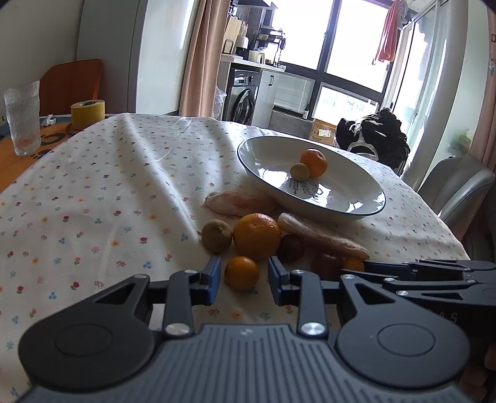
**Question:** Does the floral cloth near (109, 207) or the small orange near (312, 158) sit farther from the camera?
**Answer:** The small orange

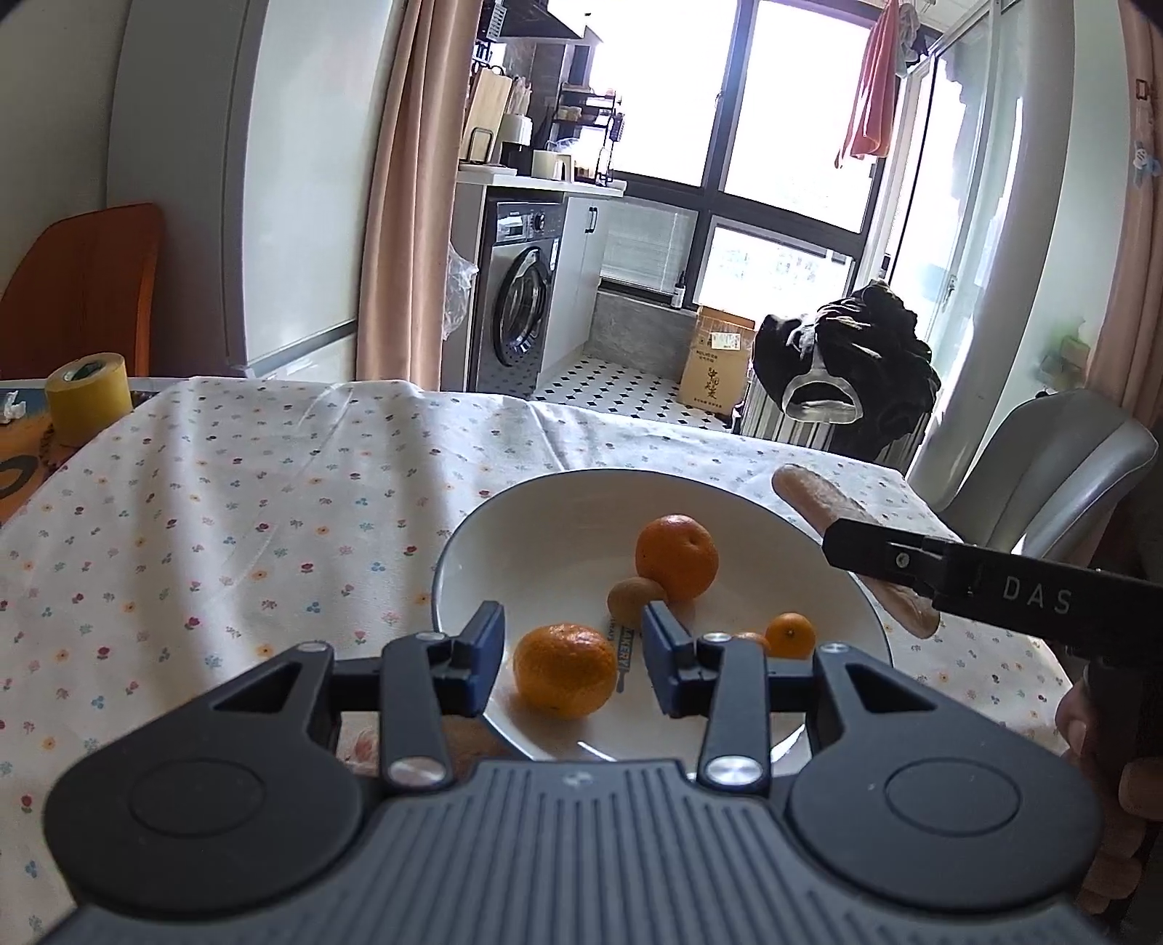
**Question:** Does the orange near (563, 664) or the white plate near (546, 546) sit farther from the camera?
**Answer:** The white plate

